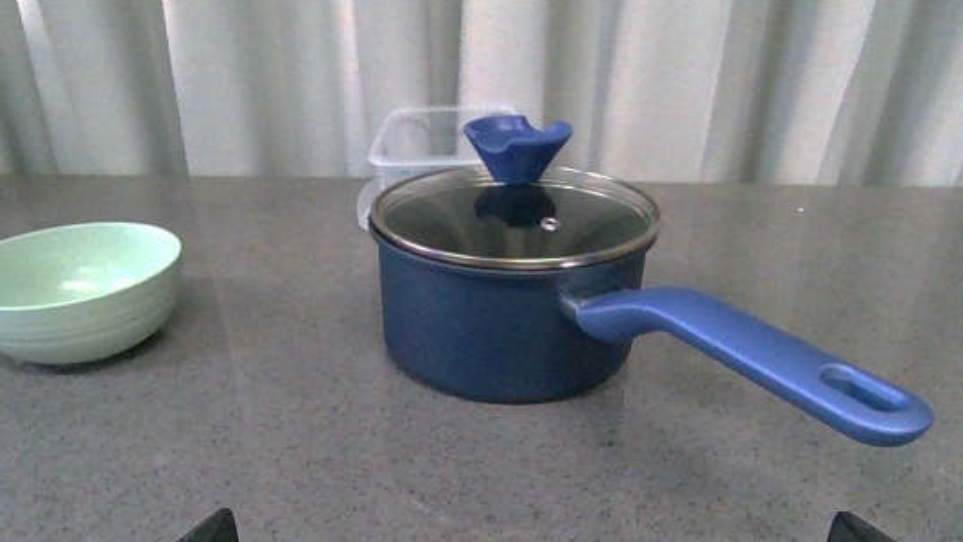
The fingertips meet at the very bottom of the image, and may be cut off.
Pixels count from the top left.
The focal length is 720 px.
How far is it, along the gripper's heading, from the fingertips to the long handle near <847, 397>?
roughly 12.3 centimeters
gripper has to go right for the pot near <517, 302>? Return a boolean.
true
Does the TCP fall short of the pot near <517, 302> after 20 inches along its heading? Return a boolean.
false
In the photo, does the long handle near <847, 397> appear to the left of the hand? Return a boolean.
false
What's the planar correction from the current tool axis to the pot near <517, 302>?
right 2.0 centimeters, down 8.1 centimeters
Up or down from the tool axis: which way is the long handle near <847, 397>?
down
